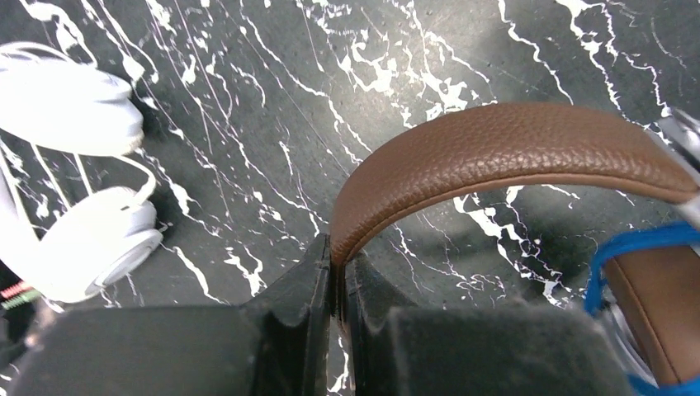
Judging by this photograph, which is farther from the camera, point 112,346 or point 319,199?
point 319,199

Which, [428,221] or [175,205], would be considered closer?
[428,221]

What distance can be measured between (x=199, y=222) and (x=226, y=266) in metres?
0.04

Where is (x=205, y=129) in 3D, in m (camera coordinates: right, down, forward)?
(-0.111, -0.059, 0.288)

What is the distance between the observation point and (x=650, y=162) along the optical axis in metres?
0.09

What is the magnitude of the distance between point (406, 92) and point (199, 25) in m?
0.17

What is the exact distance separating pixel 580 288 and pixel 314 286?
27.3 cm

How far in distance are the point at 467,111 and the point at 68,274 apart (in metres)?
0.28

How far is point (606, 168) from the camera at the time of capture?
0.280 feet

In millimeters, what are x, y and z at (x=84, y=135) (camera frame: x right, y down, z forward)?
(-170, -43, 232)

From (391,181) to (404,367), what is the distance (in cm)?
7.2

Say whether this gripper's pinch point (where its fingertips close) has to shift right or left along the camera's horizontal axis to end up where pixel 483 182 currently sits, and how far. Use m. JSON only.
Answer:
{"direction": "right", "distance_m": 0.038}

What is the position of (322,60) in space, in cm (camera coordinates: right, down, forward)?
(-1.6, -10.6, 26.7)

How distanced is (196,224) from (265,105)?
0.390 feet

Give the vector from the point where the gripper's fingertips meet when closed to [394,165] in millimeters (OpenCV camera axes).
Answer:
(17, -28, -48)

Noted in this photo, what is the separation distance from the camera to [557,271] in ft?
0.91

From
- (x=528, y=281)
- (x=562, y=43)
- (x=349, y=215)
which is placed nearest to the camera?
(x=349, y=215)

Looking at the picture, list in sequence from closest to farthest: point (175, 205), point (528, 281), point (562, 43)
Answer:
point (562, 43) < point (528, 281) < point (175, 205)

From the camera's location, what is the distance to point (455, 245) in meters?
0.28

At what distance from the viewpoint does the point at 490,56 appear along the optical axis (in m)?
0.25

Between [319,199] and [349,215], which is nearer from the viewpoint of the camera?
[349,215]

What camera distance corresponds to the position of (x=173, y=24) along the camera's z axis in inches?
10.82

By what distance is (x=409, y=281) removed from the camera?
29.3 cm

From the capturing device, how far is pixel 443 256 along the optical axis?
28.5cm

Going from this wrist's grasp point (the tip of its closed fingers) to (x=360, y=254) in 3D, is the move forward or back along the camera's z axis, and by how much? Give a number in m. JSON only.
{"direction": "back", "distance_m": 0.034}

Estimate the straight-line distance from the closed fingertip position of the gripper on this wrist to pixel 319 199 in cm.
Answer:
14.1

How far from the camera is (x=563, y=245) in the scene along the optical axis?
0.27 metres
